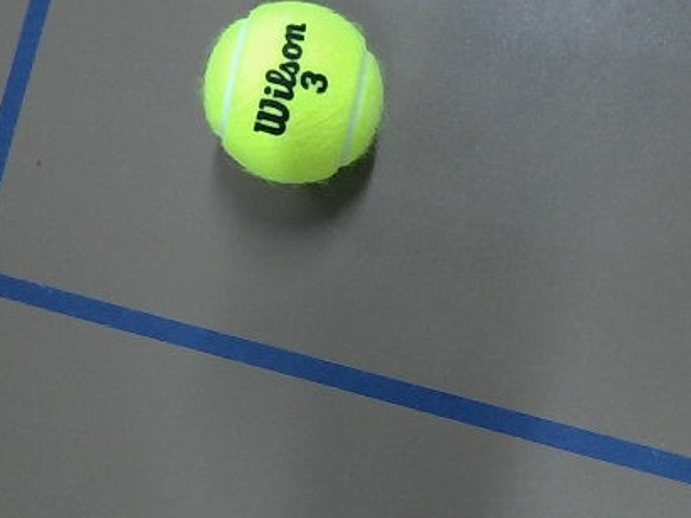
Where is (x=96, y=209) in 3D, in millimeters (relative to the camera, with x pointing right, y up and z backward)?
(-111, 22, -352)

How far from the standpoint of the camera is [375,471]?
327mm

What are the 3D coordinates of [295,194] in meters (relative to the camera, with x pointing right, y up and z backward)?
(-0.022, 0.028, -0.337)

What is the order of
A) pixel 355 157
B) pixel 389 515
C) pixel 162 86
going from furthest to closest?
pixel 162 86 > pixel 389 515 > pixel 355 157

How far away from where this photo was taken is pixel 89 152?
35.3 centimetres

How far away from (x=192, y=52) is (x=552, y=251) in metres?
0.18

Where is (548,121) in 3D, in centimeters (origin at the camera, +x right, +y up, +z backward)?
(8.5, 5.7, -31.9)

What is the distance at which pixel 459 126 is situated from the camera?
1.067 ft

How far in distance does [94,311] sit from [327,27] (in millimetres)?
165

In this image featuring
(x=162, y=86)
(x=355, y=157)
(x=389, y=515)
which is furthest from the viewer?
(x=162, y=86)

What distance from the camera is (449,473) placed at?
32.2 centimetres

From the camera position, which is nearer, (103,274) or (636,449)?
(636,449)

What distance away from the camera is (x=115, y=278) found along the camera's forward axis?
1.145 feet

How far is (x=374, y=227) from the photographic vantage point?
0.33 meters

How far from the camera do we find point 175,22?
1.143ft

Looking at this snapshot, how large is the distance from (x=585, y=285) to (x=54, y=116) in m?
0.25

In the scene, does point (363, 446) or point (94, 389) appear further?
point (94, 389)

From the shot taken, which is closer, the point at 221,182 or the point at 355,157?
the point at 355,157

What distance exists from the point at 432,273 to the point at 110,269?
0.469 feet

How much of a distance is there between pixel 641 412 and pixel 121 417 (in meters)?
0.22

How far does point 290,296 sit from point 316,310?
13mm

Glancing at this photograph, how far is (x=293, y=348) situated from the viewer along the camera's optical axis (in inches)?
13.18

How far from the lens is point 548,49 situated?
0.32 meters
